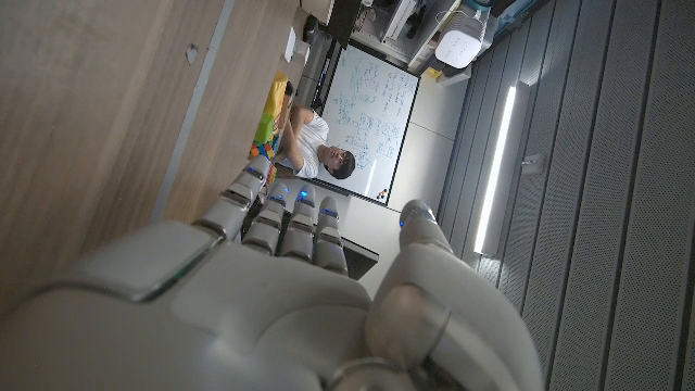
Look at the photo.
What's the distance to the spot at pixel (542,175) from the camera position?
1.537 metres.

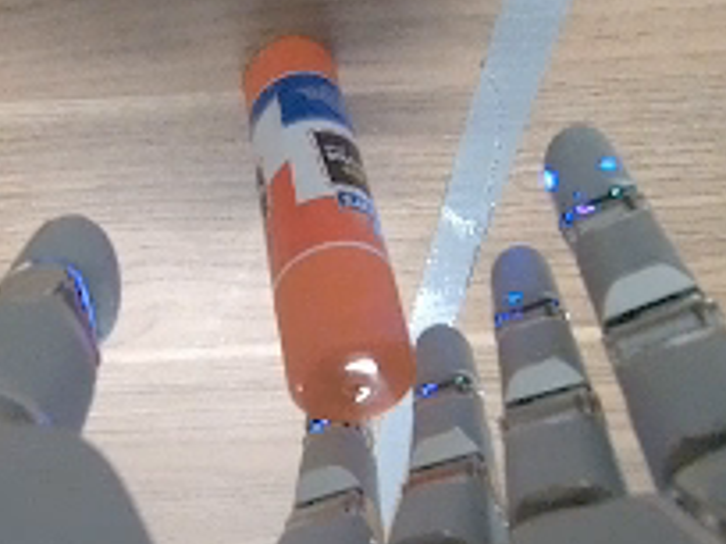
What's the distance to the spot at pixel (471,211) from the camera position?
0.285 metres.

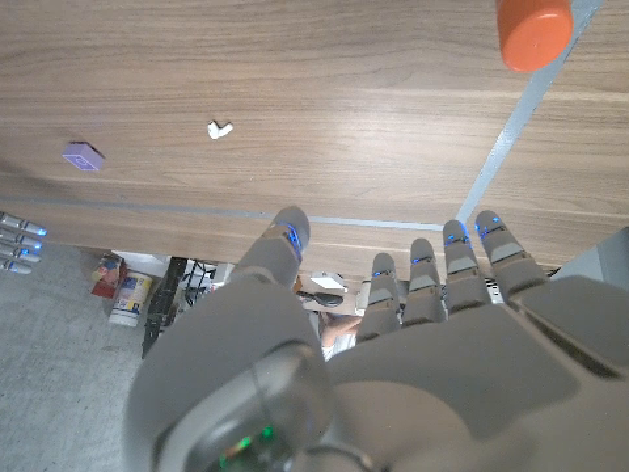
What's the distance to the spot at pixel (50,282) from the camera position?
1.090 metres.

